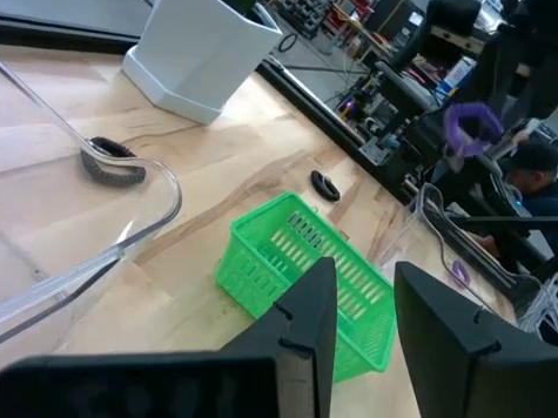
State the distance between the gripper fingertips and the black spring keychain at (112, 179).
Around 10.6 in
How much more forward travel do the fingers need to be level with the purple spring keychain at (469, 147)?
Around 7.4 in
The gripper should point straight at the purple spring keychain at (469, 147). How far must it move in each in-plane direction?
Right: 3.5 in, up: 0.1 in
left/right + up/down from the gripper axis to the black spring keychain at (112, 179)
Left: 7.4 in, down: 0.9 in
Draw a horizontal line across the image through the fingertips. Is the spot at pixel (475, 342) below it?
Yes
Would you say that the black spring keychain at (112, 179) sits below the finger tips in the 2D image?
No
